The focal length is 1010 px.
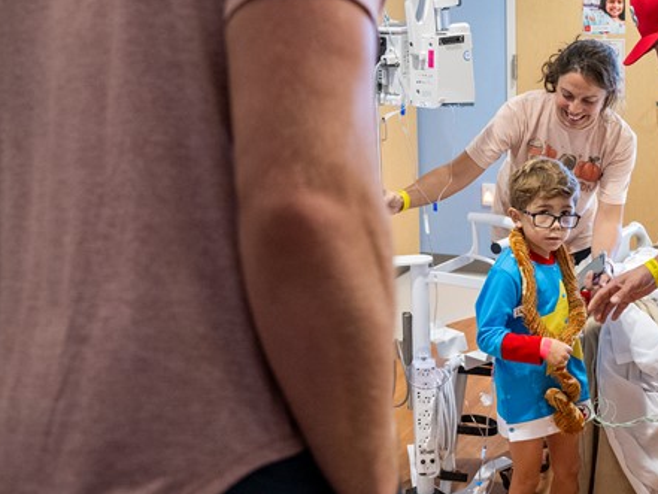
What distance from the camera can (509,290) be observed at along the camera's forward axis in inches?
89.7

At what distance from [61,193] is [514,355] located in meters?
1.59

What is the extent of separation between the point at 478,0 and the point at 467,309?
208 cm

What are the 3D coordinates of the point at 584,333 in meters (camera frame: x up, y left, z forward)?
(-0.22, -0.63, 2.49)

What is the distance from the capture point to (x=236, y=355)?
0.76 meters

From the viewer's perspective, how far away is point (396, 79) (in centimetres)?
253

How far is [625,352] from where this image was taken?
7.82 feet

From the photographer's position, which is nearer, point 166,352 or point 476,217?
point 166,352

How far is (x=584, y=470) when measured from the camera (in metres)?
2.55

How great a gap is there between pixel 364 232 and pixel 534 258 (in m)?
1.66

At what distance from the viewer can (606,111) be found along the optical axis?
284 centimetres

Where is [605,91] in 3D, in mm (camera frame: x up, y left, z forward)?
(428, -763, 2723)

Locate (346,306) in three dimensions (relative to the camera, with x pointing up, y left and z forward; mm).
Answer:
(-42, -13, 731)

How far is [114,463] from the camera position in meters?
0.77

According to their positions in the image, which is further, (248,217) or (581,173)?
(581,173)

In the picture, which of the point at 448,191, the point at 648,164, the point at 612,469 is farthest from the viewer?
the point at 648,164

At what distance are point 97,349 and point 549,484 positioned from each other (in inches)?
86.8

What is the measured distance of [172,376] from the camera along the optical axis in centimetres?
76

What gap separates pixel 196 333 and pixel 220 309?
0.08ft

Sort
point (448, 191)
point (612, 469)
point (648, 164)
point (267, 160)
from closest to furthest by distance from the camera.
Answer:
point (267, 160)
point (612, 469)
point (448, 191)
point (648, 164)

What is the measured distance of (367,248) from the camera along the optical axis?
730 millimetres

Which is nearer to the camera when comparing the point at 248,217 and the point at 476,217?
the point at 248,217

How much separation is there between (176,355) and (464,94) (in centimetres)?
196
